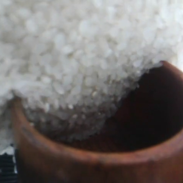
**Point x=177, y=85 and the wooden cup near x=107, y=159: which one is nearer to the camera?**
Going with the wooden cup near x=107, y=159.

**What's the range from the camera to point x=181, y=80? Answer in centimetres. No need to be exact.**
8 centimetres.

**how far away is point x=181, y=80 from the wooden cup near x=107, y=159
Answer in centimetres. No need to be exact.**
Close to 5 centimetres.

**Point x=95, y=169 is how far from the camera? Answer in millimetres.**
It's roughly 54 millimetres from the lens.

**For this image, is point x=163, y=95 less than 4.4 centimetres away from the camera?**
no

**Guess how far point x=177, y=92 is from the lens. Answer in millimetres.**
That's 86 millimetres.

